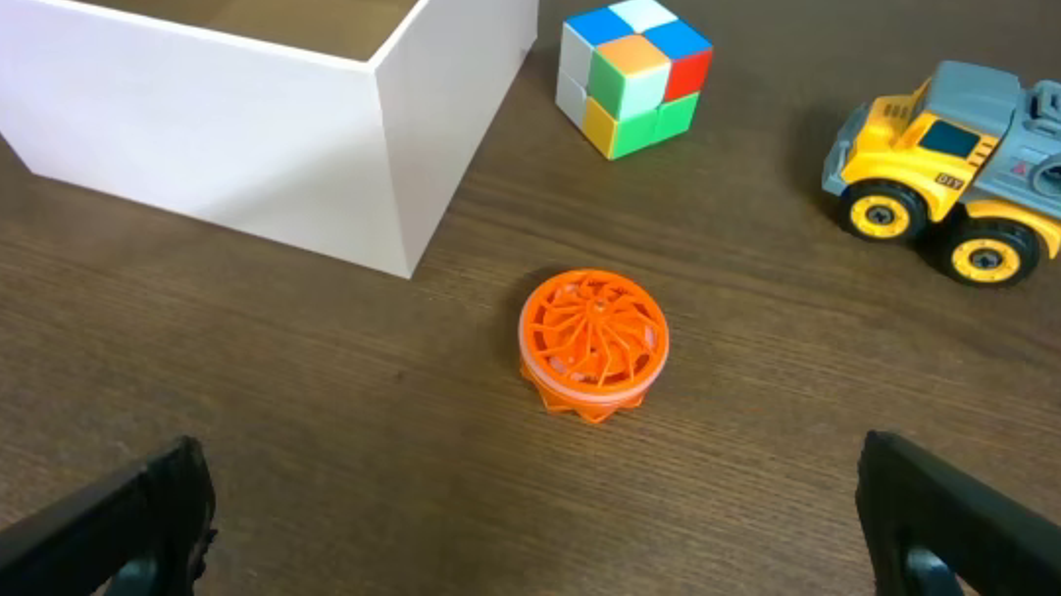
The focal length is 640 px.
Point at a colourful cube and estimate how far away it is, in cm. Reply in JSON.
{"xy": [636, 75], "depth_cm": 27.2}
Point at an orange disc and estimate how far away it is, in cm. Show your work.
Location: (595, 342)
Endpoints: (518, 324), (663, 363)
Size in the image = sqrt((663 - 518)**2 + (363 - 324)**2) = 150 px
Physical size ~ 5.1 cm
Distance from the camera = focal length * physical size / size in the image = 640 * 5.1 / 150 = 21.8 cm
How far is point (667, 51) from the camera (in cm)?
28.2
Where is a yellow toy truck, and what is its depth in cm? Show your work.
Location: (989, 169)
Endpoints: (965, 280), (1010, 73)
Size in the image = sqrt((1010 - 965)**2 + (280 - 73)**2) = 212 px
Physical size ~ 8.4 cm
Distance from the camera = focal length * physical size / size in the image = 640 * 8.4 / 212 = 25.4 cm
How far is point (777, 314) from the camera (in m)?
0.257
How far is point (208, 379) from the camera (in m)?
0.230
